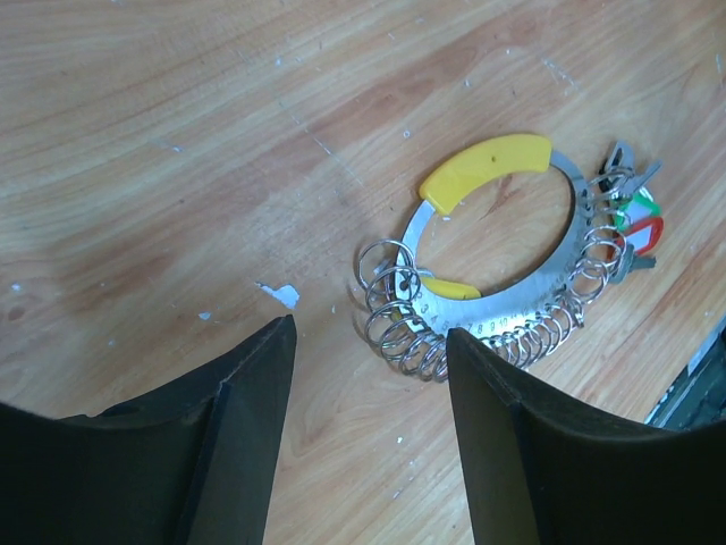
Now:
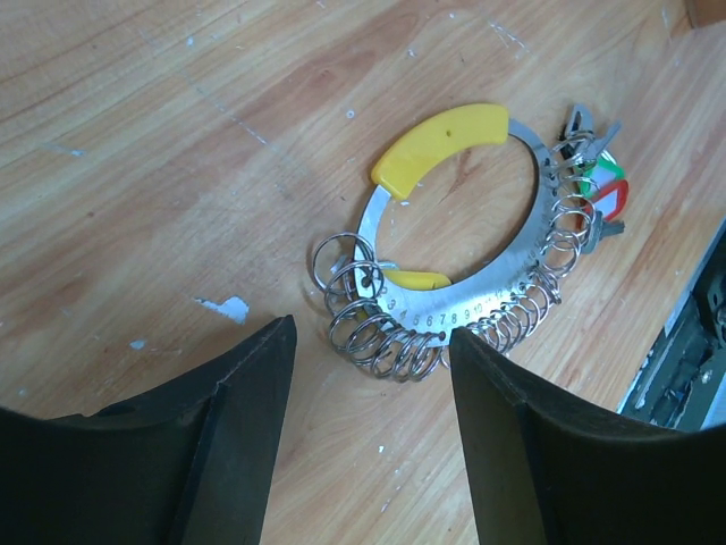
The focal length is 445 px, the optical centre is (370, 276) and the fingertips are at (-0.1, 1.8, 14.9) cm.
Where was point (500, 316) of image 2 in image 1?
[524, 332]
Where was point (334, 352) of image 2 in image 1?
[367, 345]
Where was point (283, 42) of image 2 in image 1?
[355, 67]
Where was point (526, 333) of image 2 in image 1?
[547, 351]
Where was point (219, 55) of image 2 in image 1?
[300, 75]
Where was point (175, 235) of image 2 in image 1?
[246, 226]
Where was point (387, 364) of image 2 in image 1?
[414, 363]
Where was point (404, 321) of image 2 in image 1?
[434, 325]
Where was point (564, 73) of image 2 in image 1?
[610, 110]
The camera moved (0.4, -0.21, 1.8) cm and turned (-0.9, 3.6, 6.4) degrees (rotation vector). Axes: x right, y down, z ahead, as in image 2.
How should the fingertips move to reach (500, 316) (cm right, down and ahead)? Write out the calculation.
Match in image 1: (524, 332)
Lens distortion: small
Without the rotation = (524, 332) rotated by (0.9, -3.6, -6.4) degrees = (498, 308)
Shift in y = 308 - 316 = -8 px, too small to triangulate
Depth ≈ 20.8 cm
Right of the camera = (x - centre x) · depth / focal length = (500 - 370) · 20.8 / 445 = 6.1 cm
Down from the camera = (y - centre y) · depth / focal length = (316 - 276) · 20.8 / 445 = 1.9 cm
From the fingertips = (right, down, depth) - fingertips = (6.1, 1.9, 20.8) - (-0.1, 1.8, 14.9) = (6.2, 0.1, 5.9) cm
Between the fingers? no
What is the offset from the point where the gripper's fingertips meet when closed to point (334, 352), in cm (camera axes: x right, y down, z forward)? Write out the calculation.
Match in image 1: (367, 345)
Lens distortion: small
Without the rotation = (367, 345) rotated by (0.9, -3.6, -6.4) degrees = (346, 339)
Shift in y = 339 - 352 = -13 px
Pixels from centre = 339 - 276 = 63 px
Depth = (focal length · move down - pixels from centre · move ahead) / shift = (445 · (-0.21) - 63 · 1.8) / (-13) = (-93.45 - 113.4) / (-13) = -206.85 / (-13) = 15.9 cm
Right of the camera = (x - centre x) · depth / focal length = (334 - 370) · 15.9 / 445 = -1.3 cm
Down from the camera = (y - centre y) · depth / focal length = (352 - 276) · 15.9 / 445 = 2.7 cm
From the fingertips = (right, down, depth) - fingertips = (-1.3, 2.7, 15.9) - (-0.1, 1.8, 14.9) = (-1.2, 0.9, 1.0) cm
Between the fingers? maybe
